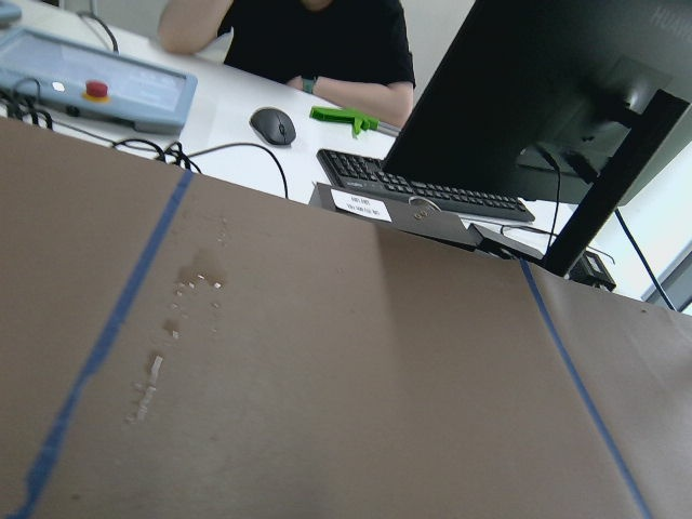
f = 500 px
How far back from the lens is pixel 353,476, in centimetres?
30.8 cm
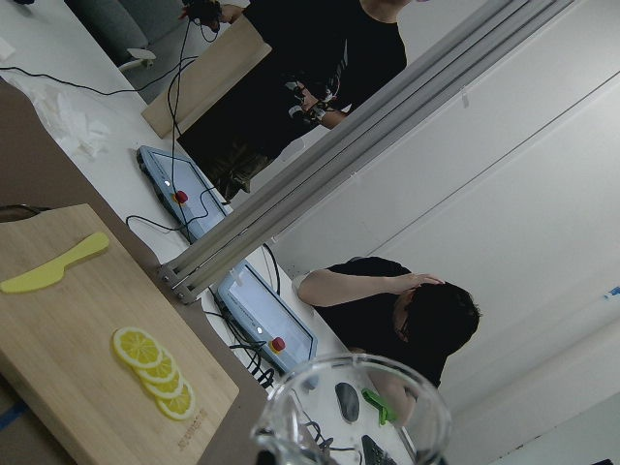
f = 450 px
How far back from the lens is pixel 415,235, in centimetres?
252.9 cm
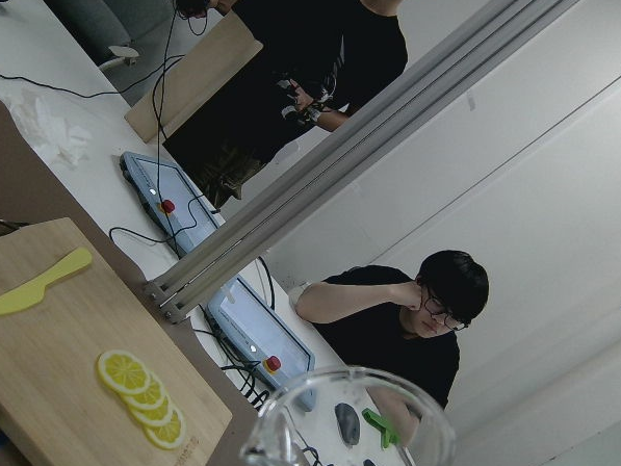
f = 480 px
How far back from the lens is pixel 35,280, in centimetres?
48.5 cm
